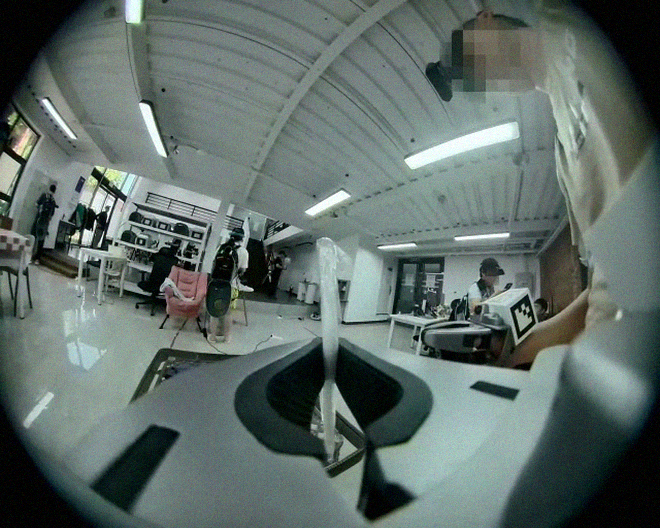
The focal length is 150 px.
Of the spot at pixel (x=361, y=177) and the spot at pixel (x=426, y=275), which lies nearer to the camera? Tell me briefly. The spot at pixel (x=361, y=177), it seems.
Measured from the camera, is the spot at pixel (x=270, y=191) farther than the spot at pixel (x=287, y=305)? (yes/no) no
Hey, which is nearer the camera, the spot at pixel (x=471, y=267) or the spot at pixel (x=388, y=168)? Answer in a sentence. The spot at pixel (x=388, y=168) is closer to the camera.
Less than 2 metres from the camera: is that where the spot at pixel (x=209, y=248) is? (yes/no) no
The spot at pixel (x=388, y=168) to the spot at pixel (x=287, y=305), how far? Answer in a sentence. That's roughly 4.03 metres.
